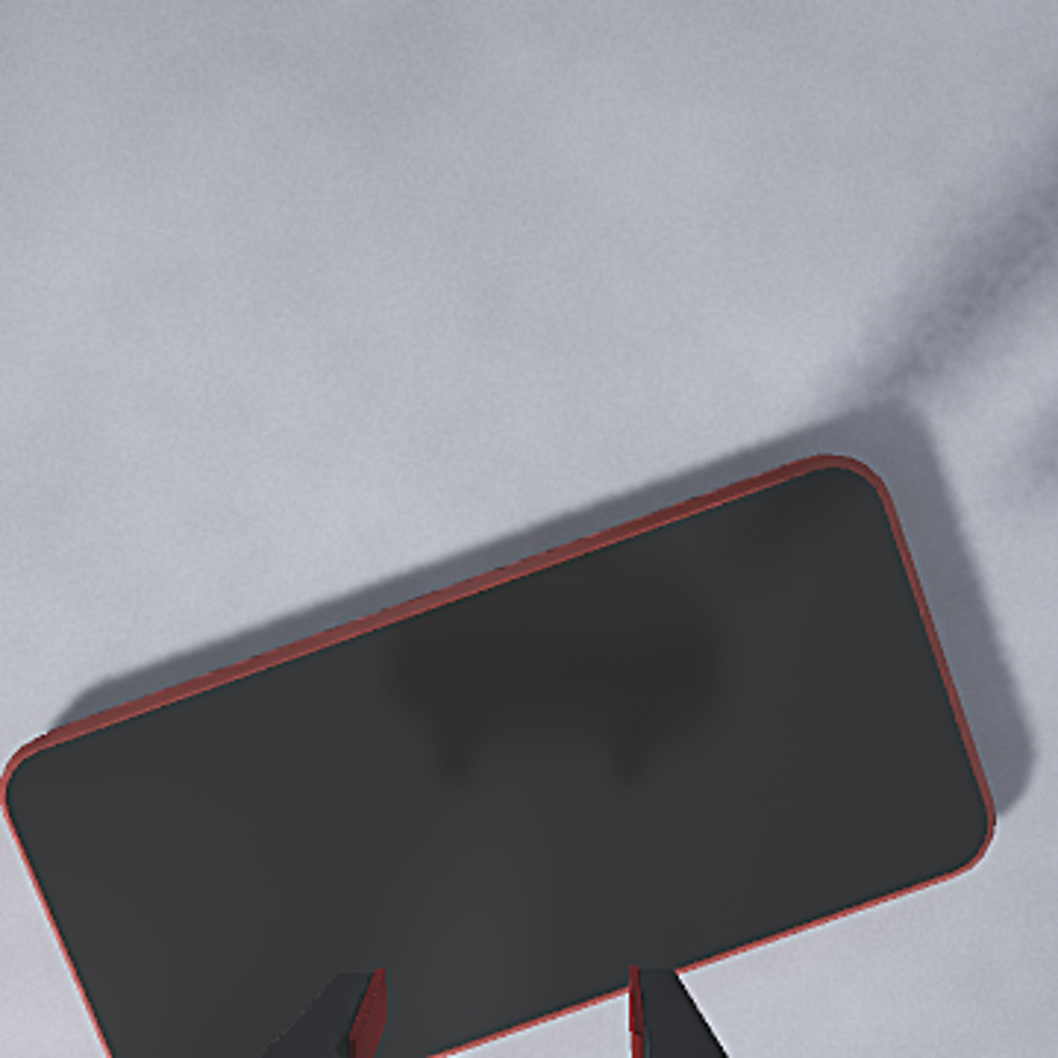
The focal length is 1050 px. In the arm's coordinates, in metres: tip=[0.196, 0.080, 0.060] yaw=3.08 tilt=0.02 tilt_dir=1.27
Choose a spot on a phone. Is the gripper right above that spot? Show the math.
Phone: at (518, 783)
Going straight down, the gripper lands at: (527, 854)
Offset right in the picture ≈ -0.002 m
Offset up in the picture ≈ 0.013 m
Picture right, in the arm's axes = (cos(yaw), sin(yaw)) = (cos(3.08), sin(3.08)) = (-0.998, 0.062)
Picture up, in the arm's axes = (-sin(yaw), cos(yaw)) = (-0.062, -0.998)
Move = offset right · picture right + offset up · picture up = -0.002 · (-0.998, 0.062) + 0.013 · (-0.062, -0.998) = (0.001, -0.013) m
New position = tip + move = (0.196, 0.080) + (0.001, -0.013) = (0.197, 0.067) m
Distance to move = √(0.001² + (-0.013)²) = 0.013 m
Lined up (within 0.02 m)? 0.013 < 0.02, so yes
